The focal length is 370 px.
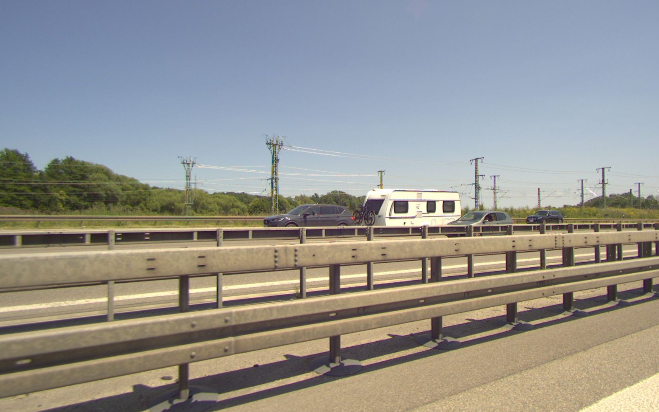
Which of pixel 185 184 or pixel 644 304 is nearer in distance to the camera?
pixel 644 304

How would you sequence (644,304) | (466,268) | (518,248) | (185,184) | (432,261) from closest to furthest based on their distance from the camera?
(432,261)
(518,248)
(644,304)
(466,268)
(185,184)

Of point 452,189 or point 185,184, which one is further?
point 185,184

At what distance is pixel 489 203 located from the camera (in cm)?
4901

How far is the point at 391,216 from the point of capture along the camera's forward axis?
20.4 meters

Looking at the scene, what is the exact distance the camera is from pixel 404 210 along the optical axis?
20459mm

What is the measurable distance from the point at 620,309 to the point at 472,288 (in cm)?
330

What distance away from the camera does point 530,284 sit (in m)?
4.46

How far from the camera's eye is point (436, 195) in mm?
21698

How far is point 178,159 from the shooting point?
70.0 metres

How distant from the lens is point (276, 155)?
5226cm

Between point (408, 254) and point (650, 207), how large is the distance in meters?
93.5

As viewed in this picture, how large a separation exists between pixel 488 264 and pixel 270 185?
145 ft

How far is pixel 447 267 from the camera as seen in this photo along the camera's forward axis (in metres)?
9.59

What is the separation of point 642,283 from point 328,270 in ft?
21.6

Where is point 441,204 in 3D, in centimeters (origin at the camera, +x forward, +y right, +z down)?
(2207, 669, -8)

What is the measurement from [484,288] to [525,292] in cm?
62

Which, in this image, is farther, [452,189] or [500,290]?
[452,189]

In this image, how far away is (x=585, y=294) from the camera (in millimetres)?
6514

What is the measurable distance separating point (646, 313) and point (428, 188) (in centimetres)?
1646

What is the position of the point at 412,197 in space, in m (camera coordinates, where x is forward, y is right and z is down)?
(20.74, 4.66, -0.48)

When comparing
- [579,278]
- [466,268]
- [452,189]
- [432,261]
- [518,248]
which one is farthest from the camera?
[452,189]

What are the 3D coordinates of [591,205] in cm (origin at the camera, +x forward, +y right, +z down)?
(6084, 4335, -10)
